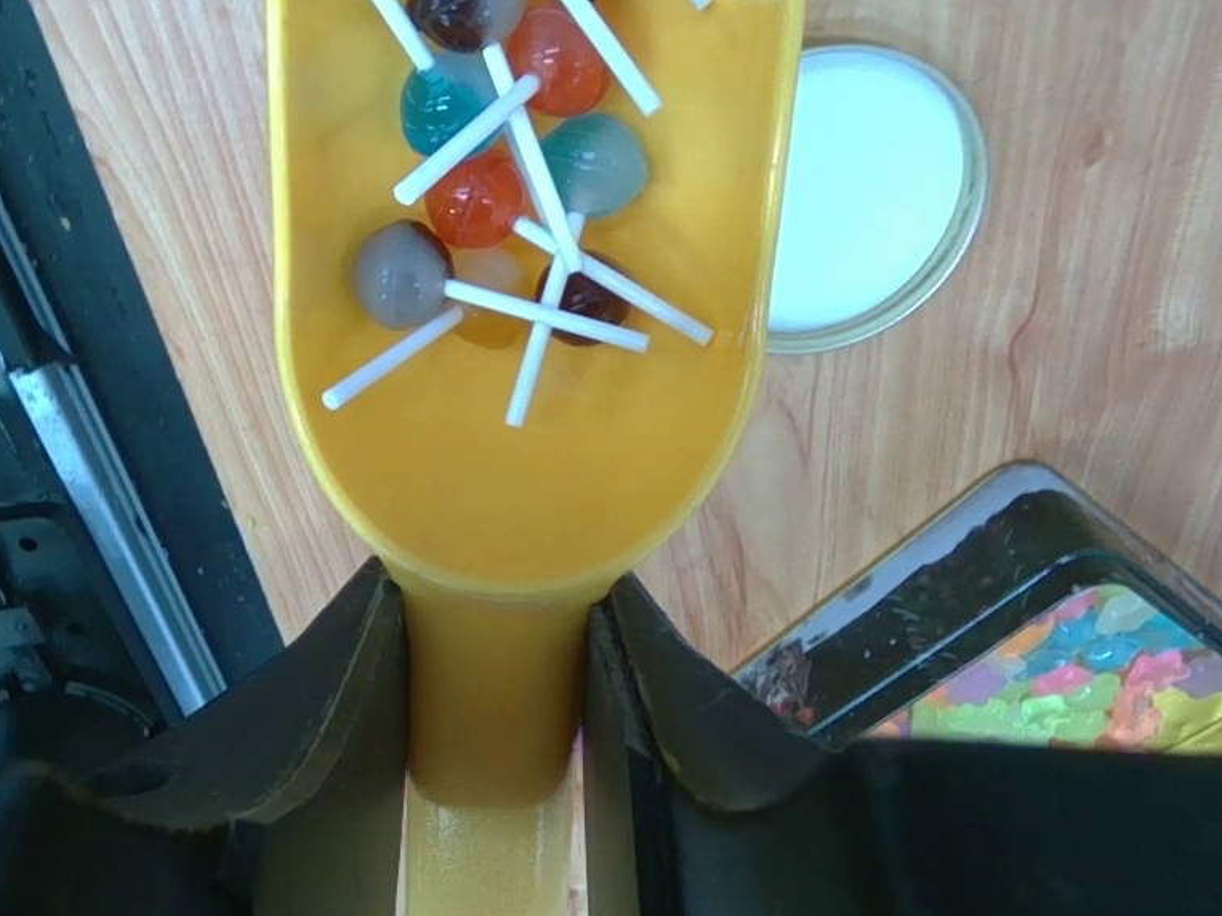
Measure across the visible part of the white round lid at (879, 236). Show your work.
Physical size ≈ 8.0 cm
Edge pixels: (866, 340), (902, 53)
Size in pixels = √((902 − 866)² + (340 − 53)²) = 289 px
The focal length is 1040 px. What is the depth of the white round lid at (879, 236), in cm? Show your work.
Depth = focal length × physical size ÷ size in pixels = 1040 × 8.0 ÷ 289 = 28.8 cm
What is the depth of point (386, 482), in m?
0.12
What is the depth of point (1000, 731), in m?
0.39
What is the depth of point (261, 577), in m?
0.36
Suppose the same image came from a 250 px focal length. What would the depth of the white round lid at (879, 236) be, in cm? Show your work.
Depth = focal length × physical size ÷ size in pixels = 250 × 8.0 ÷ 289 = 6.9 cm
